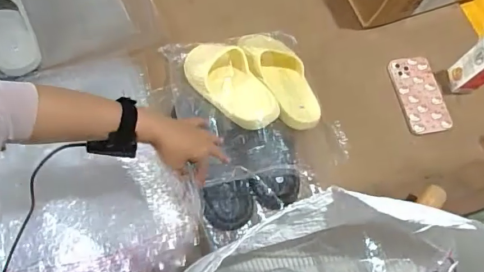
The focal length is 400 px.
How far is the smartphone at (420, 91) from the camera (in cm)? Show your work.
Edges: (406, 57), (433, 133)
True span parallel to the image plane ~ 15.7 cm
Apparent span = sqrt((433 - 406)**2 + (133 - 57)**2) = 81 px
Depth = focal length * true span / apparent span = 400 * 15.7 / 81 = 77.5 cm
